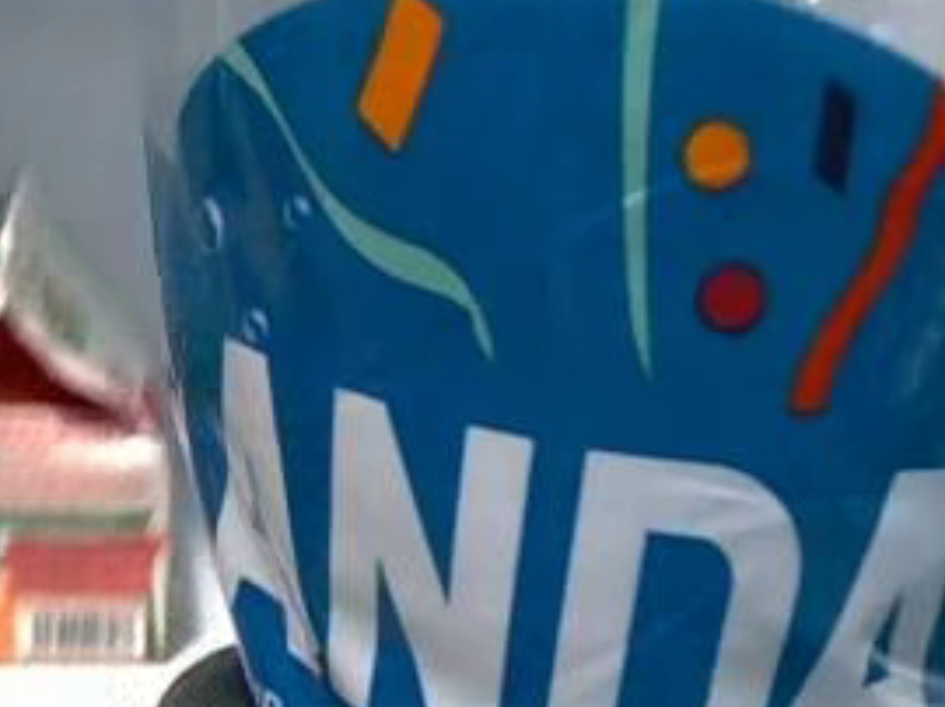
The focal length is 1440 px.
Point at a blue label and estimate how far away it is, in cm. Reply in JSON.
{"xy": [624, 313], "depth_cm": 5.7}
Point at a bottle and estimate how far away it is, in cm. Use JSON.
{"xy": [593, 222], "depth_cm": 5.6}
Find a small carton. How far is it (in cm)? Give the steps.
Location: (15, 453)
Edge pixels: (19, 190), (19, 659)
Apparent size = 659 − 190 = 469 px
Physical size ≈ 11.5 cm
Depth = focal length × physical size / apparent size = 1440 × 11.5 / 469 = 35.3 cm
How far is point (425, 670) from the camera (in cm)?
6.4
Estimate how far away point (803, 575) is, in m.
0.061
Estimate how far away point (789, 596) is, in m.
0.061
